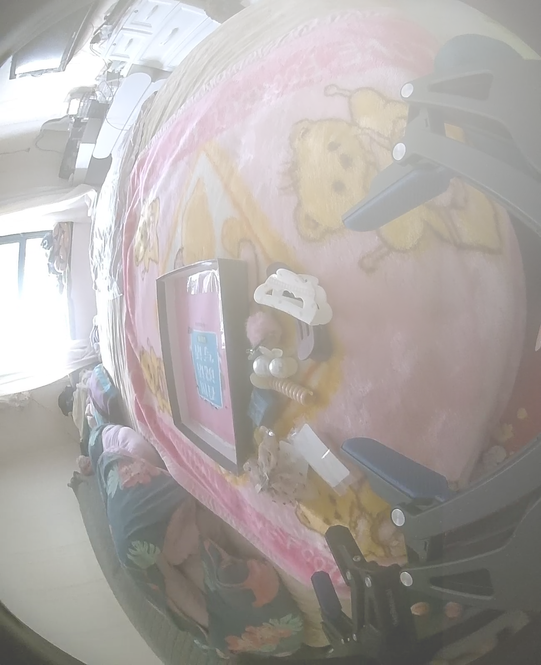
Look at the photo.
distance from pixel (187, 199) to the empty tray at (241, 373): 32 cm
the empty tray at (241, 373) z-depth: 31 cm
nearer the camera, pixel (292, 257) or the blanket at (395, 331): the blanket at (395, 331)
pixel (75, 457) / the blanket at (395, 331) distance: 298 cm
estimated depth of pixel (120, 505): 49 cm
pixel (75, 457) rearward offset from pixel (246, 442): 149 cm
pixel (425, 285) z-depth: 17 cm
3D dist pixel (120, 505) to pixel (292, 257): 75 cm
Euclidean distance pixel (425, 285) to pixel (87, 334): 301 cm
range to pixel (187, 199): 39 cm
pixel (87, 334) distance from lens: 227 cm
